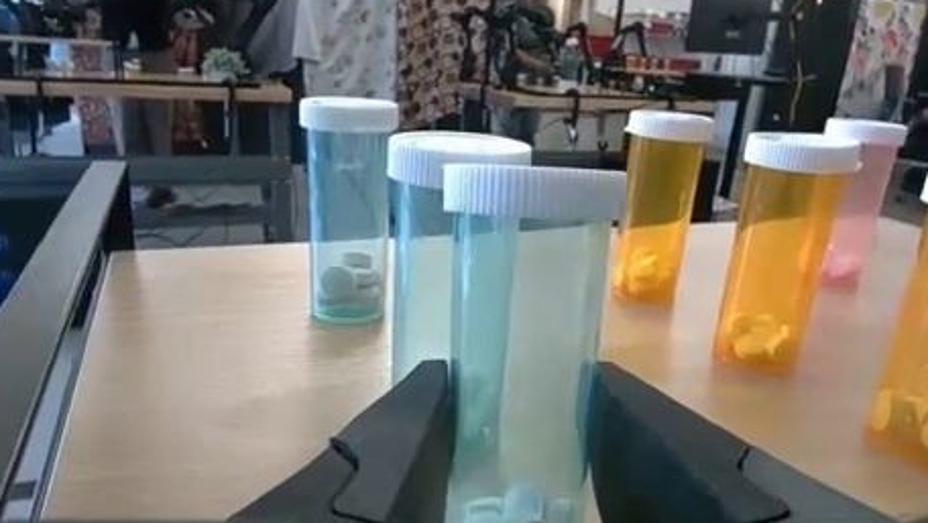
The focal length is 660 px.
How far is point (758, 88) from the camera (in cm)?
401.0
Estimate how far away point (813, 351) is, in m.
0.193
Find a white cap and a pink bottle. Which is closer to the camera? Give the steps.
White cap: pixel (420, 151), depth ≈ 11.5 cm
Pink bottle: pixel (882, 135), depth ≈ 24.1 cm
Compare the depths: 11.5 < 24.1
Answer: white cap
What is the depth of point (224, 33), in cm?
278.5
